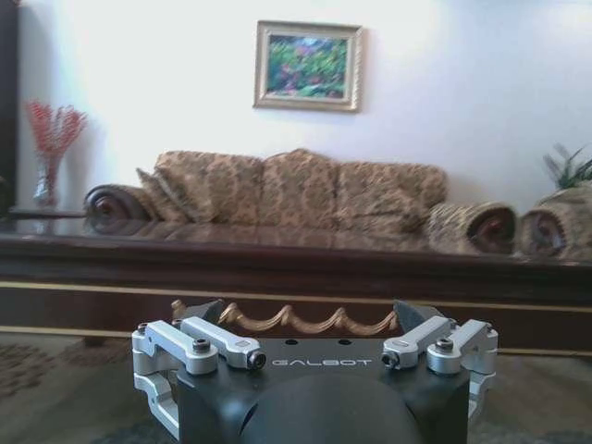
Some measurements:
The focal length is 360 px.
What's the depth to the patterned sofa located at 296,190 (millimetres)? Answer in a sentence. The patterned sofa located at 296,190 appears at a camera distance of 2418 millimetres.
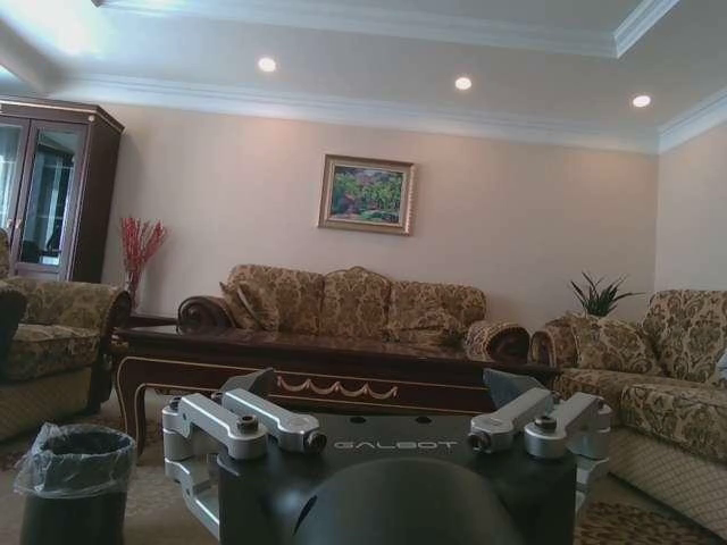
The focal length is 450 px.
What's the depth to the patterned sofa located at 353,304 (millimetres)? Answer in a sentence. The patterned sofa located at 353,304 appears at a camera distance of 3379 millimetres.
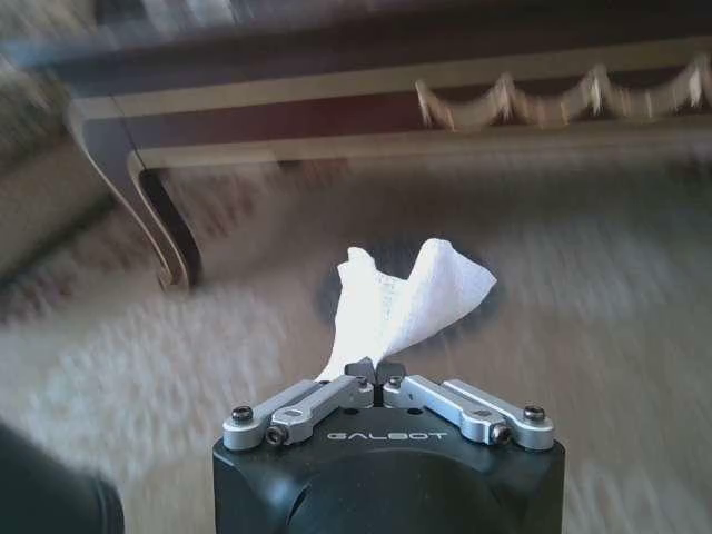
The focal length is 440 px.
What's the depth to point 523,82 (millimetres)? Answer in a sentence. Point 523,82 appears at a camera distance of 526 millimetres.
